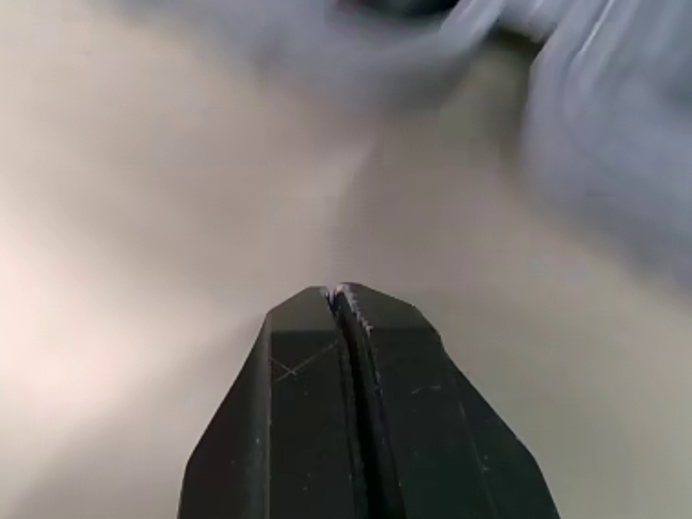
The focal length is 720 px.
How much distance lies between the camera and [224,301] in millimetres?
99

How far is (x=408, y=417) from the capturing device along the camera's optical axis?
6.7cm

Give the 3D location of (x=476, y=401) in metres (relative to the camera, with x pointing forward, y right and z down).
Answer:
(0.072, 0.013, 0.014)

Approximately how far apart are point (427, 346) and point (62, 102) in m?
0.071

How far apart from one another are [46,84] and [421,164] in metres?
0.061

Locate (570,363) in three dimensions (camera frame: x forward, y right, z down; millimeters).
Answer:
(97, 29, 13)

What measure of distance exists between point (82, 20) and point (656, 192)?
92 mm

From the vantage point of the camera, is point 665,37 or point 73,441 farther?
point 665,37

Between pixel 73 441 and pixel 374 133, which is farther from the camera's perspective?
pixel 374 133

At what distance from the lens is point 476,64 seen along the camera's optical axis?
0.117 metres

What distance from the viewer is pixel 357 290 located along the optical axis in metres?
0.097

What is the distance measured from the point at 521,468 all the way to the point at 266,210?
0.179 feet

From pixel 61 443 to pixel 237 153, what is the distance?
0.160ft

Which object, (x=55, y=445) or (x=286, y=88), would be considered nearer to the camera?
(x=55, y=445)

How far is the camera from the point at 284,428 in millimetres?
64

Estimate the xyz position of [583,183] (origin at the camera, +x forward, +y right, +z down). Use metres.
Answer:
(0.101, 0.032, -0.010)

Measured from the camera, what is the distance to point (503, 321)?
0.098 meters

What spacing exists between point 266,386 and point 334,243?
37 mm

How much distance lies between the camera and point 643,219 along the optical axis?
9.9 cm

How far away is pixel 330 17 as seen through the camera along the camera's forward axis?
4.15 inches

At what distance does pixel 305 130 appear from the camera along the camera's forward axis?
4.35 inches
